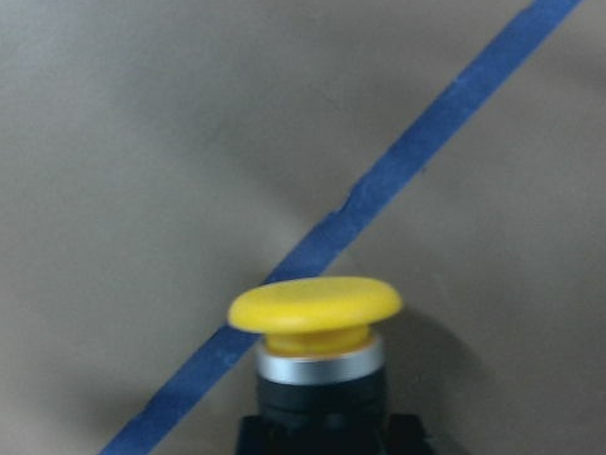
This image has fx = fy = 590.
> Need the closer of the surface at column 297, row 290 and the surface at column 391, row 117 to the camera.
surface at column 297, row 290
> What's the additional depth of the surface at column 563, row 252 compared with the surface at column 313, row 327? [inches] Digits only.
1.5
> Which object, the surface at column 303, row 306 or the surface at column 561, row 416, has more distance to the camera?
surface at column 561, row 416
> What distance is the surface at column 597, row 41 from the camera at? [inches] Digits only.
6.3
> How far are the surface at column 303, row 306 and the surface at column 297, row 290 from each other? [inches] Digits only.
0.4
